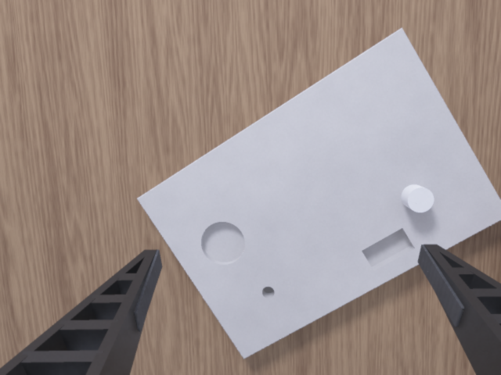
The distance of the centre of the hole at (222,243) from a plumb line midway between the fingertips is 4.2 centimetres.
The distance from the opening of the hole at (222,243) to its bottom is 0.4 centimetres.
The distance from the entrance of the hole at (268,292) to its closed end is 0.7 centimetres.
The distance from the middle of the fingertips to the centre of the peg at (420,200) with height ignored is 7.1 centimetres.
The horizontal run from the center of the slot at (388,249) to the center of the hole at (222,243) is 9.5 centimetres.
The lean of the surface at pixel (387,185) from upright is 90 deg.
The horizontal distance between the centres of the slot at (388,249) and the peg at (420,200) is 3.3 centimetres.
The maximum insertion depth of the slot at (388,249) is 0.6 centimetres.
